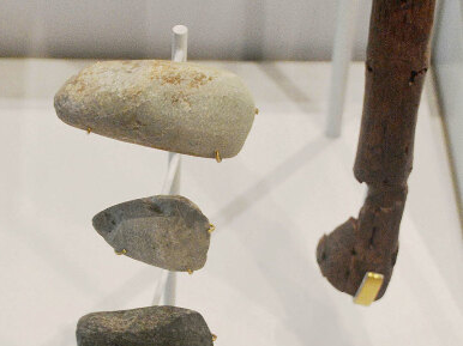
[request] What is the true length of the polished stone tool located at <160, 105>, not its size in pixels in millimetres?
[reply] 119 millimetres.
[request] I'm curious how wide the polished stone tool located at <160, 105> is. (in millimetres)
[reply] That'd be about 52 millimetres.
[request] Which of the polished stone tool located at <160, 105> and the white metal rod located at <170, 187> is the camera farther from?
[reply] I'd go with the white metal rod.
